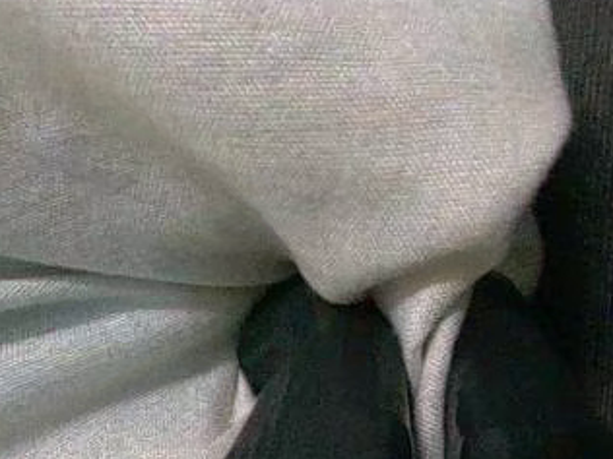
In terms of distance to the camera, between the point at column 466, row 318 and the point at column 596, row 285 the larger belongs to the point at column 596, row 285.
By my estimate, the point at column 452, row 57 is 68 mm from the camera.
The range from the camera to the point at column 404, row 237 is 69 mm.
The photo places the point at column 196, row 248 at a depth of 81 mm.
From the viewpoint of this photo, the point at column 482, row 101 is 68 mm away.
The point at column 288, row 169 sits 68 mm from the camera.
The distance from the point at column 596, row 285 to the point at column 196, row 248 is 48 mm.
